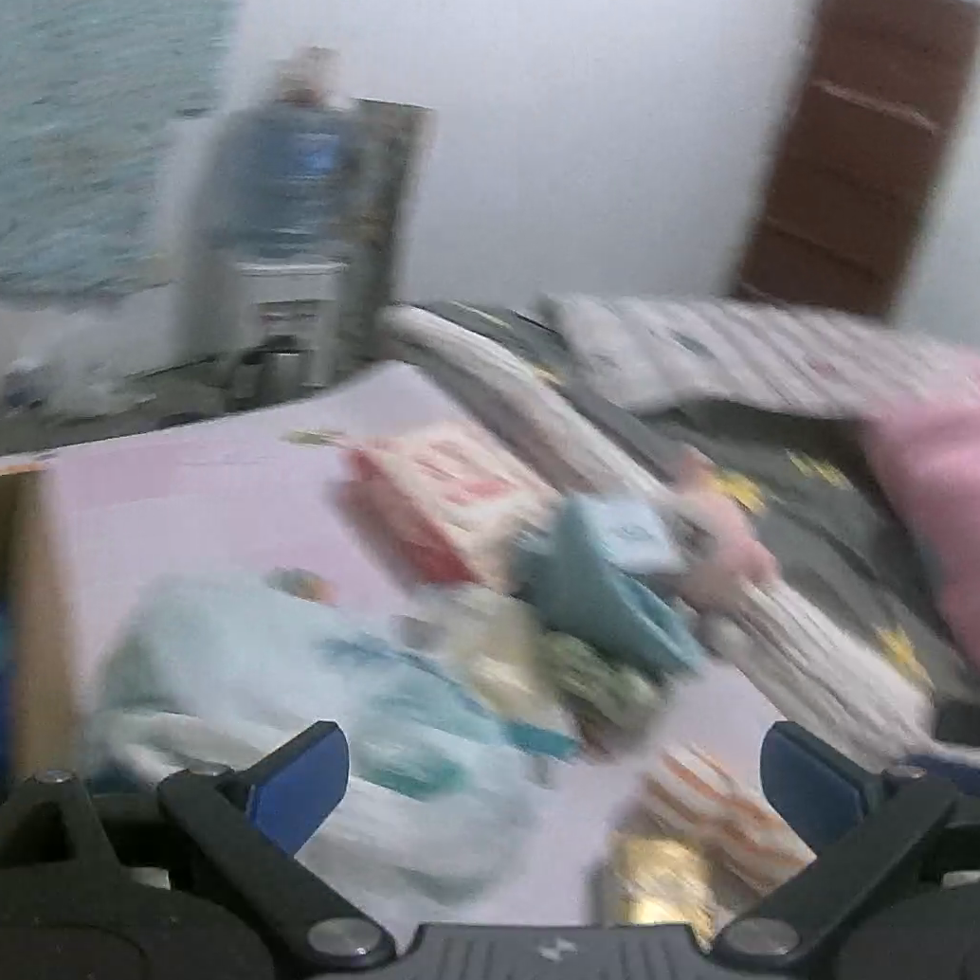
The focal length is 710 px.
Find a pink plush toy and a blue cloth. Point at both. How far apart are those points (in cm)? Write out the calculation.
Pink plush toy: at (718, 541), depth: about 48.2 cm
Blue cloth: at (571, 580), depth: about 46.2 cm
Gap across the image: about 10.5 cm
Depth gap = 48.2 - 46.2 = 2.0 cm
Distance = sqrt(gap across the image^2 + depth gap^2) = sqrt(10.5^2 + 2.0^2) = 10.7 cm
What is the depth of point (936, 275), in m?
2.235
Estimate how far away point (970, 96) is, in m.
1.855
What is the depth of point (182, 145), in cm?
132.0
